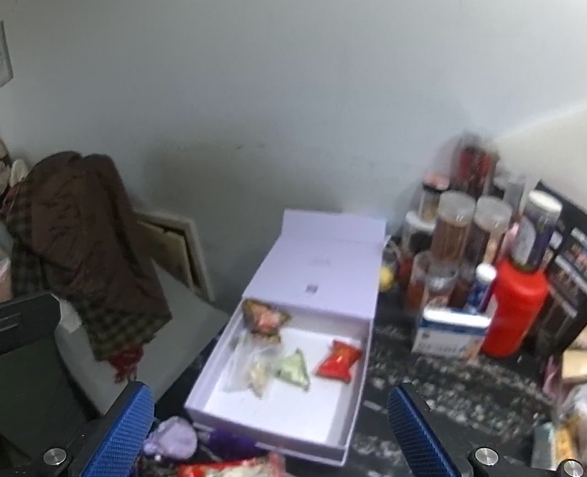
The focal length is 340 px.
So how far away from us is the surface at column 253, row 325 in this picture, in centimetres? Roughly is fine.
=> 53 centimetres
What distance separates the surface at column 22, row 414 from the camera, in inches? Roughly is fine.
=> 30 inches
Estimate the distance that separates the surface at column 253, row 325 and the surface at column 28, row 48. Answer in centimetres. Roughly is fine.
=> 166 centimetres
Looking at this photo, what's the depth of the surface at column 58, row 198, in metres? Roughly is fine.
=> 0.78 metres
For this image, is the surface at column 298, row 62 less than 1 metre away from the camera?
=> yes
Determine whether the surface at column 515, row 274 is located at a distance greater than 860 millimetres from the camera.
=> no
